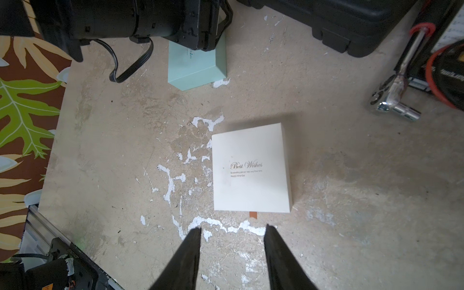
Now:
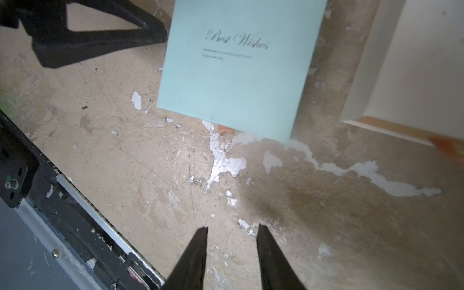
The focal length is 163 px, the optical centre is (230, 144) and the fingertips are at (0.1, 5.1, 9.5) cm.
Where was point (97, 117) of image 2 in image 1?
[125, 235]
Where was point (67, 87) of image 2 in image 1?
[109, 222]
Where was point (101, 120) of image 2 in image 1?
[127, 236]
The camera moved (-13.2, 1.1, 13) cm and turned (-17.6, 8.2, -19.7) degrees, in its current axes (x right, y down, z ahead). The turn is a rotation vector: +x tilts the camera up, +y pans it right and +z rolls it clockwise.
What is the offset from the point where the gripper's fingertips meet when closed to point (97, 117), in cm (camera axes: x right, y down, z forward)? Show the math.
Match in image 1: (125, 235)
Lens distortion: small, but non-square pixels can throw off triangulation
Depth ≈ 18.0 cm
Right of the camera ≈ -14.8 cm
Down from the camera ≈ -2.7 cm
From the fingertips = (right, down, depth) - fingertips = (-14.8, -2.7, 18.0) - (0.1, 5.1, 9.5) = (-14.9, -7.8, 8.5) cm
Between the fingers? no
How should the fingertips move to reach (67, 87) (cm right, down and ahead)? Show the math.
Match in image 1: (109, 222)
Lens distortion: small, but non-square pixels can throw off triangulation
Depth ≈ 19.0 cm
Right of the camera ≈ -19.1 cm
Down from the camera ≈ -6.2 cm
From the fingertips = (right, down, depth) - fingertips = (-19.1, -6.2, 19.0) - (0.1, 5.1, 9.5) = (-19.2, -11.3, 9.5) cm
Between the fingers? no
